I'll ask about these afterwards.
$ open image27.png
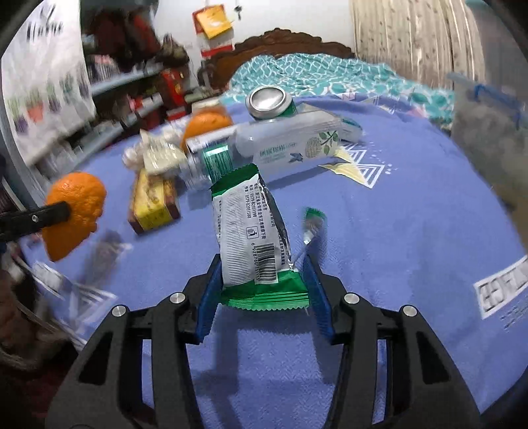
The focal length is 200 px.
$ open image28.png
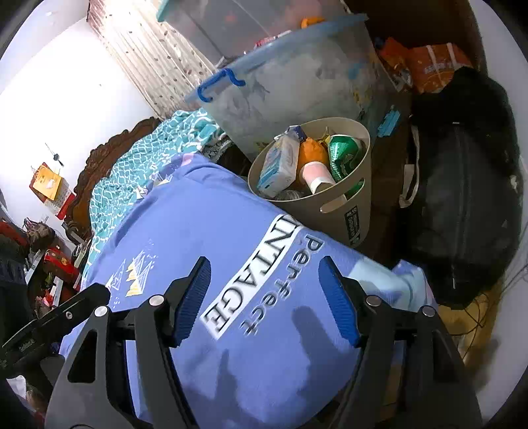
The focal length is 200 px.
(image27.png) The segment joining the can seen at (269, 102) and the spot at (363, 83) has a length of 105.8 centimeters.
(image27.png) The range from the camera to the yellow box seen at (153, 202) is 20.7 centimeters.
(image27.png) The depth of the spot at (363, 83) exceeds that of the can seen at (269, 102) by 65.7 centimeters.
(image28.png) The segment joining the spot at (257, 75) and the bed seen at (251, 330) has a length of 38.2 centimeters.
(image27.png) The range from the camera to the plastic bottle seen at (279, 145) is 22.0 centimeters.
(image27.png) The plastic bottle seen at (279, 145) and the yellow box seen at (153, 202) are 15.7 centimeters apart.
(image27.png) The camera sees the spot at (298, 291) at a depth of 10.6 centimeters.
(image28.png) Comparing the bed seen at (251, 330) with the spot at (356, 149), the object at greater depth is the spot at (356, 149).
